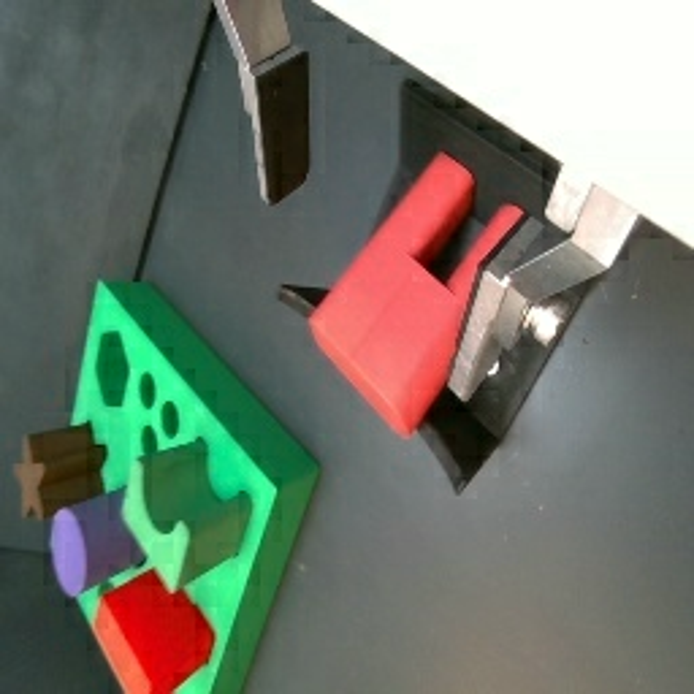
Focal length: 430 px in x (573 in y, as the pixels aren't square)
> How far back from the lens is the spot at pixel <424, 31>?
~2.9 inches
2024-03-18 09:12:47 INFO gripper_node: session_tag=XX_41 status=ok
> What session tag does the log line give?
The session tag is XX_41.
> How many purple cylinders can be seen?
There is one purple cylinder.
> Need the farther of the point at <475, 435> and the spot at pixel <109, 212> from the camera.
the spot at pixel <109, 212>
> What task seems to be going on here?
Fitting shaped blocks into matching holes
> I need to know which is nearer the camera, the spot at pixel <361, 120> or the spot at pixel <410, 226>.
the spot at pixel <410, 226>
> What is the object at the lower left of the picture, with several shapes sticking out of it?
A green shape-sorting board
